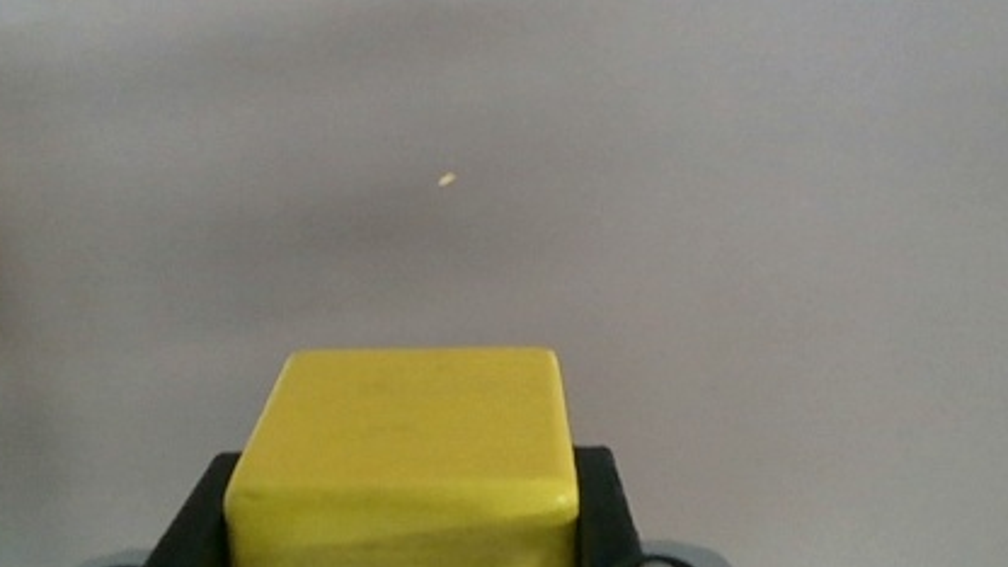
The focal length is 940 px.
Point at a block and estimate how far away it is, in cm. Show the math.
Pixel: (401, 500)
Opposite edges: (231, 539), (573, 539)
Size in the image = 573 - 231 = 342 px
Real size ~ 4.7 cm
Distance = focal length * real size / size in the image = 940 * 4.7 / 342 = 12.9 cm
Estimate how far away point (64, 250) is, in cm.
47.9
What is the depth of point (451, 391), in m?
0.152
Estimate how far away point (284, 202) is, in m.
0.458
